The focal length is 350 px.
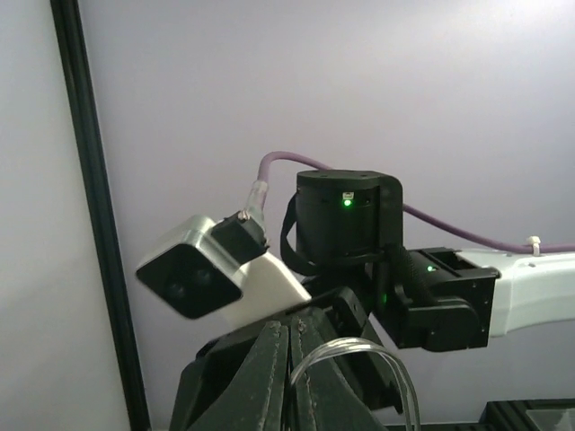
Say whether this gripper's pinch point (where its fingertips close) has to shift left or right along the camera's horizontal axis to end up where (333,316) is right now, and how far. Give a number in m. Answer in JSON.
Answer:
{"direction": "right", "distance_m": 0.021}

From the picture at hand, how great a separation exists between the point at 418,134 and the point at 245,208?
51.1 centimetres

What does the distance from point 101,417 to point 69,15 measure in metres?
0.686

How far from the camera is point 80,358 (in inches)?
22.66

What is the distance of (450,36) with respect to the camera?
1.881 ft

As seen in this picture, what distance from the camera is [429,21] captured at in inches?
22.39

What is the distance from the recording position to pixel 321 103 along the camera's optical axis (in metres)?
0.599

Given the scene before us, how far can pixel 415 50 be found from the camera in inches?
22.80

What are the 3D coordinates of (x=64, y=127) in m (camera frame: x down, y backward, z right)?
(-0.144, -0.559, -0.359)

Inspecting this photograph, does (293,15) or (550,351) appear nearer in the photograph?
(293,15)

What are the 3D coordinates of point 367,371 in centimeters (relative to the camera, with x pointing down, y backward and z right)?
(7.2, -16.4, 3.7)

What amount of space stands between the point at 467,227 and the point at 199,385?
0.612 meters

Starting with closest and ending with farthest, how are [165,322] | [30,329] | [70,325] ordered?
[30,329]
[70,325]
[165,322]

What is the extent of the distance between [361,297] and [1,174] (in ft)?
1.516

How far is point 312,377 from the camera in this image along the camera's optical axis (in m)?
0.063

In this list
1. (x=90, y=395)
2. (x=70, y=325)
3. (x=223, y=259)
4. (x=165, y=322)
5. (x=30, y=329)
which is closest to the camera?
(x=223, y=259)

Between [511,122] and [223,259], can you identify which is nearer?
[223,259]

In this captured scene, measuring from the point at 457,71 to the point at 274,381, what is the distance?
655 millimetres

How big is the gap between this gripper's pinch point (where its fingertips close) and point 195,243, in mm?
77

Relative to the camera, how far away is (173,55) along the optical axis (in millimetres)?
584

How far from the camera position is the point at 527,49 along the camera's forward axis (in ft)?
1.892

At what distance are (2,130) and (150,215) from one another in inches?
10.09

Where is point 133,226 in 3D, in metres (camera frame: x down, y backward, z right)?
(0.016, -0.652, -0.288)

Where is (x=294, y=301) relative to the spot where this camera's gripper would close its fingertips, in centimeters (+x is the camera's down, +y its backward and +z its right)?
(1.2, -9.4, 0.2)

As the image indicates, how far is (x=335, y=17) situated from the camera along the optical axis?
0.569 m

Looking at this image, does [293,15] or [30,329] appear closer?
[30,329]

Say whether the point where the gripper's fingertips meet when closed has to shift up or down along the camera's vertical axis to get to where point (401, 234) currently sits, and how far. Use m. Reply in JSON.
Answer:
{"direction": "up", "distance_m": 0.022}
